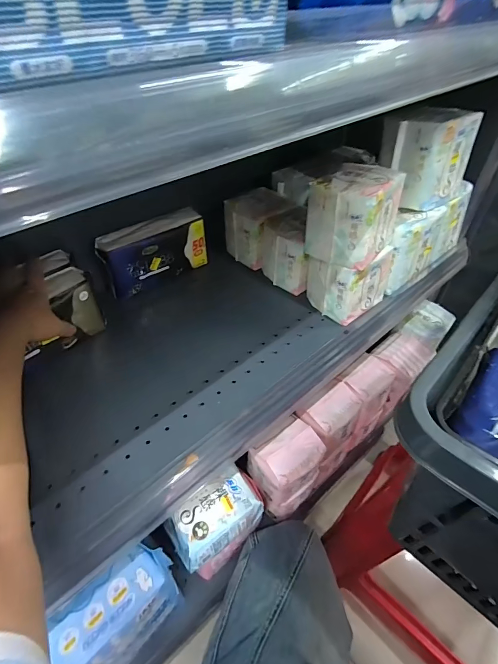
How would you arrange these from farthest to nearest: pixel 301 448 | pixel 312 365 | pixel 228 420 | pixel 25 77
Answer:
pixel 301 448 > pixel 312 365 > pixel 228 420 > pixel 25 77

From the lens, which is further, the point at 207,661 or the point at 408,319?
the point at 408,319

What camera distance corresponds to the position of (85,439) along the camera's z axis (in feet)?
1.296

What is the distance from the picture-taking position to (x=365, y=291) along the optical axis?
0.506 m

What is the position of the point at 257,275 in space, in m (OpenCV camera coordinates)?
(0.015, -0.100, 0.621)

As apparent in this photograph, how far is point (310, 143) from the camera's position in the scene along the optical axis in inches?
31.25

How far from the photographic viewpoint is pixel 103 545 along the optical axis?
331mm

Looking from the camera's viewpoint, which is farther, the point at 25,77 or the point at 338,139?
the point at 338,139

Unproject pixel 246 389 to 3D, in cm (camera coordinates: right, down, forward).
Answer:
(-0.3, 7.3, 44.2)

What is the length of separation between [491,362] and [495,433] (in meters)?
0.049

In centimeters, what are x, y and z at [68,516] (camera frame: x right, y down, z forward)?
(-17.6, 17.9, 34.0)

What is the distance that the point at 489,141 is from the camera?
610mm

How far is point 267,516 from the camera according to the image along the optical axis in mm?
657

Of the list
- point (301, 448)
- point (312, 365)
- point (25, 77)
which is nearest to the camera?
point (25, 77)

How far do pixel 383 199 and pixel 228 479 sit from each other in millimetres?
440

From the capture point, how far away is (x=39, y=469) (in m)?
0.366

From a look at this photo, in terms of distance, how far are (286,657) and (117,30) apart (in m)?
0.582

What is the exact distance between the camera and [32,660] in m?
0.172

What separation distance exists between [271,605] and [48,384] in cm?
41.4

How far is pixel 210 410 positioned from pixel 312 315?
22.4cm

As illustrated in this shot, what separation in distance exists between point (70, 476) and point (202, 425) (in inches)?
5.71

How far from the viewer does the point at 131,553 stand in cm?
43.5

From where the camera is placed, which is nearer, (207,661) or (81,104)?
(81,104)
